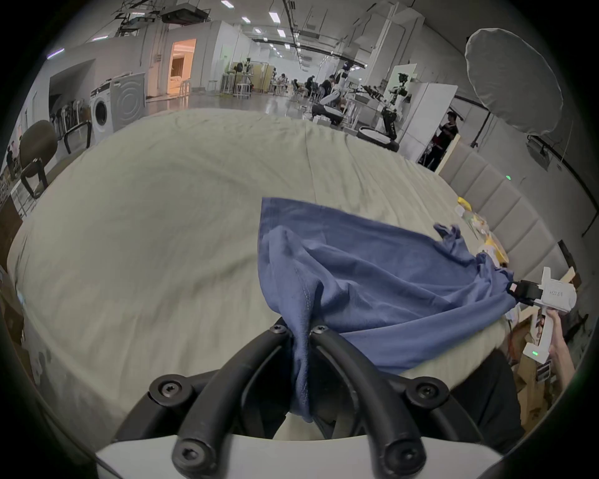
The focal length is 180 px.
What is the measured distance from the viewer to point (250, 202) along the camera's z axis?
271mm

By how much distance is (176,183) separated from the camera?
26.0 centimetres

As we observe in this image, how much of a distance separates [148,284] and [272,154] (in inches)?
15.28

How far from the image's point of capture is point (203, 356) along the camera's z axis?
125mm

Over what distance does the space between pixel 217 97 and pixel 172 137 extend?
17.343 feet

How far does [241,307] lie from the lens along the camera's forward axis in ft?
0.552

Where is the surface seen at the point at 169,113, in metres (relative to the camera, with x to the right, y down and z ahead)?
(-0.668, -0.652, 0.593)

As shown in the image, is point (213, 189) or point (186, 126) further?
point (186, 126)

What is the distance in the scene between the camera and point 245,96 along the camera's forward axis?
3.899 m

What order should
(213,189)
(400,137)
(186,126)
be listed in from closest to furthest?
(213,189) < (186,126) < (400,137)

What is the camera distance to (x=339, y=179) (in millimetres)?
407

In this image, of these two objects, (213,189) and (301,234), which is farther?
(213,189)

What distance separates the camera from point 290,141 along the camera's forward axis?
51.7 cm

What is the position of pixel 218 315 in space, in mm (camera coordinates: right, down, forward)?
(-81, 75, 156)

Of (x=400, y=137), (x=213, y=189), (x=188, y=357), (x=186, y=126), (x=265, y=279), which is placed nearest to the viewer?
(x=188, y=357)

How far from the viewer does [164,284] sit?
0.156 m

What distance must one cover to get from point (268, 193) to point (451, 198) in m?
0.998

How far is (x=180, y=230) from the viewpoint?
0.205 metres

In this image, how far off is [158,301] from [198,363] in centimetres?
7.8

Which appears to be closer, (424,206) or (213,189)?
(213,189)

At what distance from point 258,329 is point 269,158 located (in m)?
0.367

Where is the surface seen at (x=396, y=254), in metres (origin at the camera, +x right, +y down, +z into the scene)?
(0.157, 0.022, 0.261)

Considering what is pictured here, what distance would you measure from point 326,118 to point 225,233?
366.3 cm
